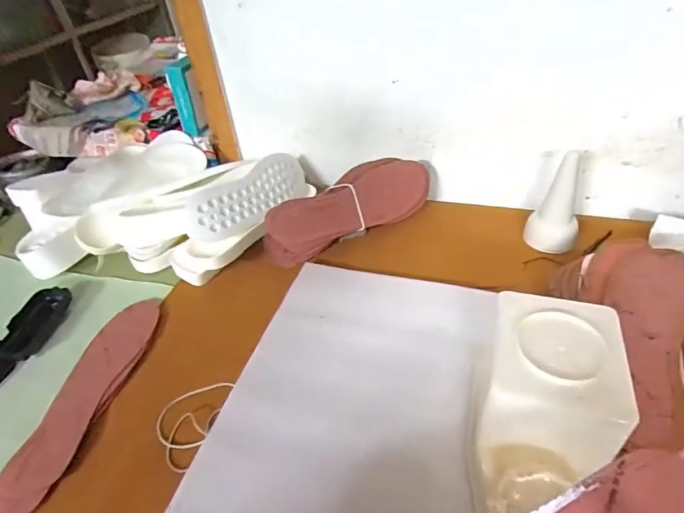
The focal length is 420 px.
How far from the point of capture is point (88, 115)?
2.901 feet

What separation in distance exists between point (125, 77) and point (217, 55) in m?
0.434

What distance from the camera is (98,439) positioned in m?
0.447

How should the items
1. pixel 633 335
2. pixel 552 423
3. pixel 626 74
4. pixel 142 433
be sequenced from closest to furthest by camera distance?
pixel 552 423, pixel 633 335, pixel 142 433, pixel 626 74

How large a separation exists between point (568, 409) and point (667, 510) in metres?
0.094

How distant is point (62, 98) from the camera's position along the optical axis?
0.905 m

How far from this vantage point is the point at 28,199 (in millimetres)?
636

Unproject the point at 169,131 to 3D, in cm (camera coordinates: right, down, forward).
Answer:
(-32.1, -23.3, 78.4)

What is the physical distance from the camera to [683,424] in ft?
1.068

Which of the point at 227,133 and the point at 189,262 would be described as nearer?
the point at 189,262

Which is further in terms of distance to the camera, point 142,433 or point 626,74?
point 626,74

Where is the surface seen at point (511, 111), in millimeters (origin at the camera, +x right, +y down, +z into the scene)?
(239, -204, 594)

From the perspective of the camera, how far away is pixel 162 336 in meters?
0.528

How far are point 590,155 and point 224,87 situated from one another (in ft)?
1.895

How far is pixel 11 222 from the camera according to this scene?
74.8 centimetres

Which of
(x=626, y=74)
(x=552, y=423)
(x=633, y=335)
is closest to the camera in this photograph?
(x=552, y=423)

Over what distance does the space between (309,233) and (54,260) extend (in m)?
0.384

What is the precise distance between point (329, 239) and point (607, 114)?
0.409m

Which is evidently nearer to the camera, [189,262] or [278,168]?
[189,262]

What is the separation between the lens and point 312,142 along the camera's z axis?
2.356 feet

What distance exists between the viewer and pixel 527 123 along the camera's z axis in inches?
23.45

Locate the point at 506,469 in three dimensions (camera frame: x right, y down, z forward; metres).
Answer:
(0.133, 0.172, 0.339)

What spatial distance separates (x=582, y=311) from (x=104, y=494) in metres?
0.487
